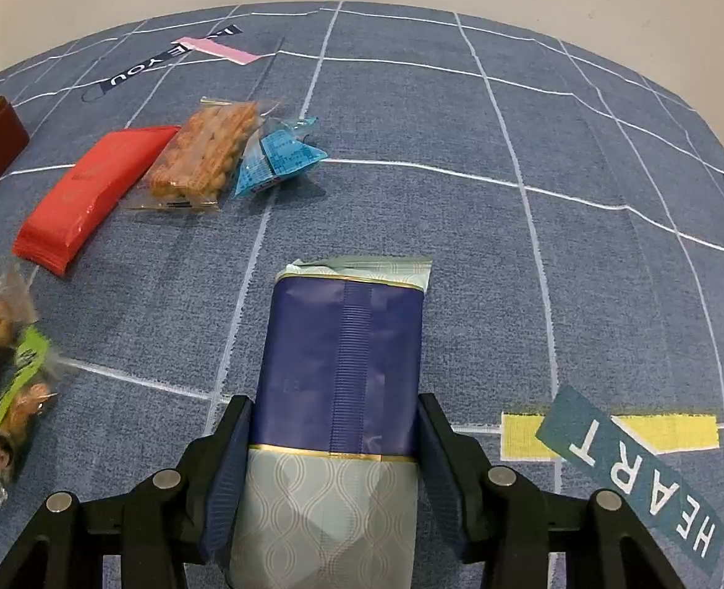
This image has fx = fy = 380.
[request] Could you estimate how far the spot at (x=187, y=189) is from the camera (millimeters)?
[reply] 150mm.
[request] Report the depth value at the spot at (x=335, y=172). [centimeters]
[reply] 18.2cm.
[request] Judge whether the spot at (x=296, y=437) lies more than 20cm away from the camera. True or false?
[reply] False.
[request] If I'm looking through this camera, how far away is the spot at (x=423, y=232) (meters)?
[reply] 0.165m.
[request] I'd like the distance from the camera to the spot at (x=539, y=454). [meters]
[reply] 0.118m.
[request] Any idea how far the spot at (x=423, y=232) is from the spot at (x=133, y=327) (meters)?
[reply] 0.130m.
